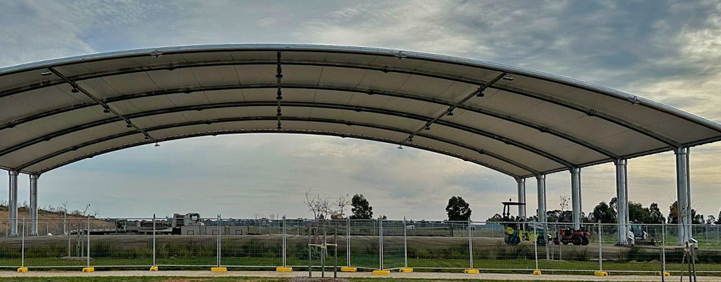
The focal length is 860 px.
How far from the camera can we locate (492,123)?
144 ft

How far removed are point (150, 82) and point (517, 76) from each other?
14.9m

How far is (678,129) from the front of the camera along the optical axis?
37.0 meters

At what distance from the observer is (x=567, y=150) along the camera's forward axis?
4675 cm

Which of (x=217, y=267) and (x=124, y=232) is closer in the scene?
(x=217, y=267)

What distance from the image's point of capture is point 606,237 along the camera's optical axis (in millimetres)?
51582

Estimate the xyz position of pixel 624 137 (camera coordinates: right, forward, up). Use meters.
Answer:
(12.08, 41.05, 0.20)

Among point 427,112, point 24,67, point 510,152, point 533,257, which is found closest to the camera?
point 24,67

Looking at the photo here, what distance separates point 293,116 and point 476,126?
970 cm

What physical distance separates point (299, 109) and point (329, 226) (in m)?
13.8

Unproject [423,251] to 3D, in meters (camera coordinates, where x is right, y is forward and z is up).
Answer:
(2.57, 36.10, -4.53)

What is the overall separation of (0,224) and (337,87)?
47794 millimetres

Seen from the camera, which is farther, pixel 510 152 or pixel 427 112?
pixel 510 152

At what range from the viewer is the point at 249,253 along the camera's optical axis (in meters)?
31.6

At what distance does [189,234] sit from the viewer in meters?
51.0

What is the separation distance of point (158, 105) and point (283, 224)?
1470 cm

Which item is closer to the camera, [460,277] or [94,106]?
[460,277]

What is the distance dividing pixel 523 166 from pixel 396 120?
12.0 metres

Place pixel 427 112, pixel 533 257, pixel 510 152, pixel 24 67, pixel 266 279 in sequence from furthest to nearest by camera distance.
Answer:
pixel 510 152 → pixel 427 112 → pixel 533 257 → pixel 24 67 → pixel 266 279

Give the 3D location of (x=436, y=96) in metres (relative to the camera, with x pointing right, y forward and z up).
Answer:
(3.34, 38.87, 1.98)

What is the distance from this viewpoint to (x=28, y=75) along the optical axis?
31792 mm

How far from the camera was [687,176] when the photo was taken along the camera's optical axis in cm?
3932

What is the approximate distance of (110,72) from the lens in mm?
32655
